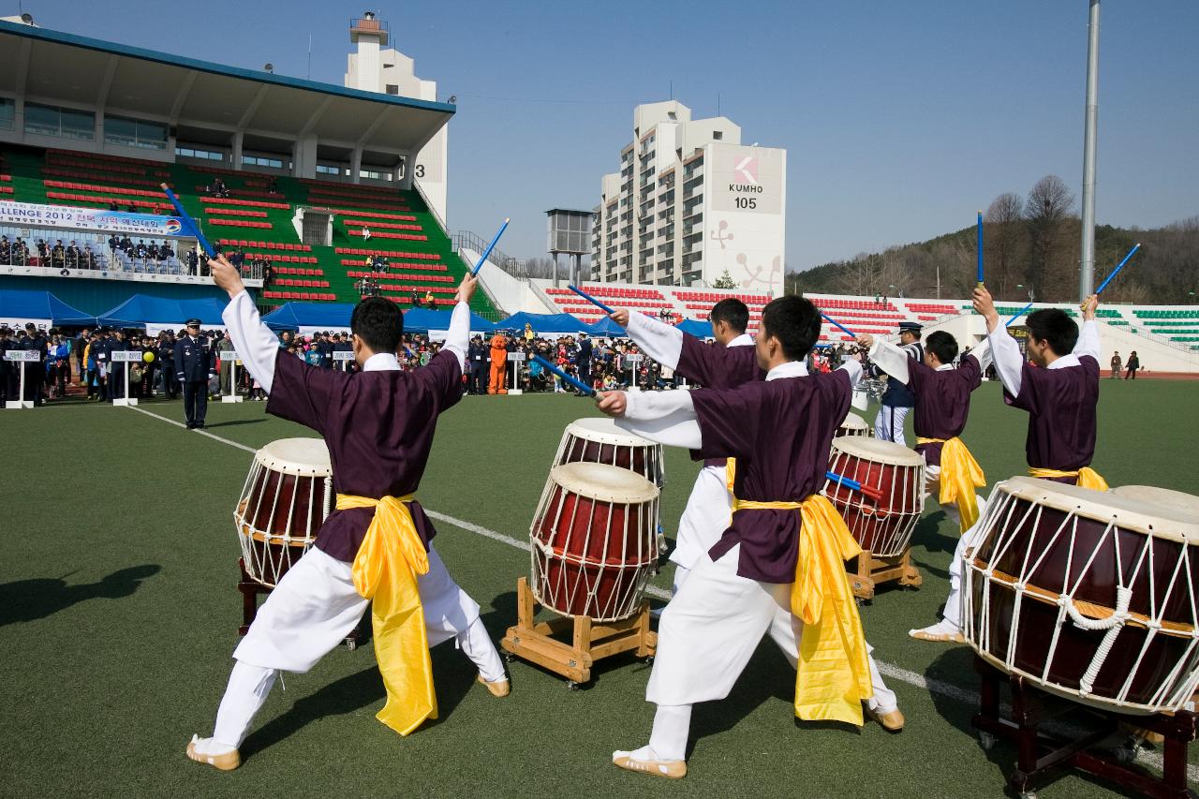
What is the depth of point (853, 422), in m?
6.664
